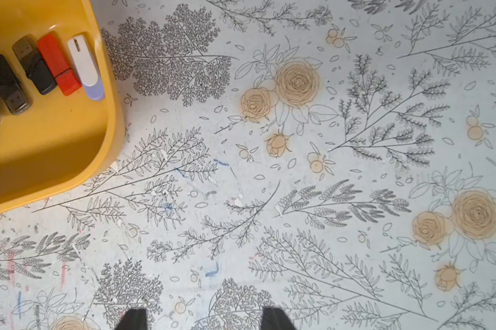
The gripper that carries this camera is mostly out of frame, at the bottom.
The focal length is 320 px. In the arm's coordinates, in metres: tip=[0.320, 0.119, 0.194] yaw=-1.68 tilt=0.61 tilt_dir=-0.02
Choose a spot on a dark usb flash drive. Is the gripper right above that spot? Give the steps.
Dark usb flash drive: at (9, 88)
Where the gripper would land: (217, 239)
Offset right in the image: about -0.190 m
Offset up in the image: about 0.123 m
Image right, in the arm's axes = (cos(yaw), sin(yaw)) = (cos(-1.68), sin(-1.68)) = (-0.109, -0.994)
Image up, in the arm's axes = (-sin(yaw), cos(yaw)) = (0.994, -0.109)
Move = offset right * image right + offset up * image up = -0.190 * (-0.109, -0.994) + 0.123 * (0.994, -0.109) = (0.143, 0.175) m
New position = tip + move = (0.320, 0.119) + (0.143, 0.175) = (0.463, 0.294) m
Distance to move = sqrt(0.143^2 + 0.175^2) = 0.226 m
Lined up (within 0.02 m)? 0.226 >= 0.02, so no
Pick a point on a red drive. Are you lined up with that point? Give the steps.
Red drive: at (49, 47)
Where the gripper would land: (217, 239)
Offset right in the image: about -0.154 m
Offset up in the image: about 0.160 m
Image right, in the arm's axes = (cos(yaw), sin(yaw)) = (cos(-1.68), sin(-1.68)) = (-0.109, -0.994)
Image up, in the arm's axes = (-sin(yaw), cos(yaw)) = (0.994, -0.109)
Move = offset right * image right + offset up * image up = -0.154 * (-0.109, -0.994) + 0.160 * (0.994, -0.109) = (0.176, 0.136) m
New position = tip + move = (0.320, 0.119) + (0.176, 0.136) = (0.496, 0.255) m
Distance to move = sqrt(0.176^2 + 0.136^2) = 0.222 m
Lined up (within 0.02 m)? 0.222 >= 0.02, so no
